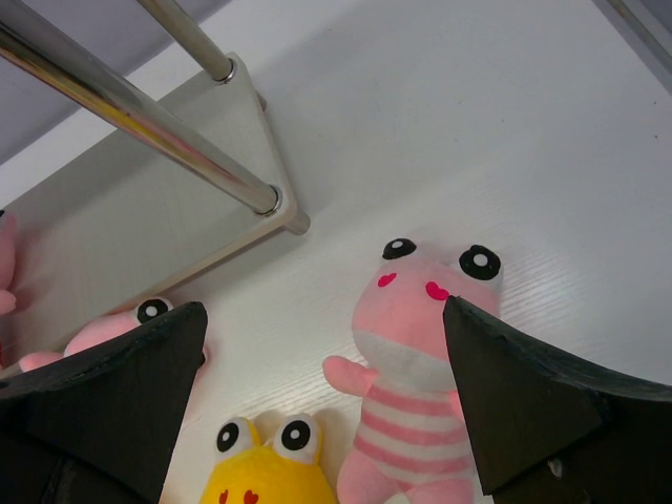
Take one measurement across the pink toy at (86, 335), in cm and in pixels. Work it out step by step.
Actual size ≈ 14.7 cm
Endpoints: (19, 363), (169, 302)
Apparent size = √((169 - 19)² + (363 - 302)²) = 162 px
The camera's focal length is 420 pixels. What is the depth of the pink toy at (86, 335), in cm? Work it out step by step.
Distance = focal length · actual size / apparent size = 420 · 14.7 / 162 = 38.1 cm
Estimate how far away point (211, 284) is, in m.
0.440
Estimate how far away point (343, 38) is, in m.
0.455
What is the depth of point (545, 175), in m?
0.344
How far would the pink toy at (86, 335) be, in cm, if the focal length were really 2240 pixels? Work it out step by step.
Distance = focal length · actual size / apparent size = 2240 · 14.7 / 162 = 203.3 cm
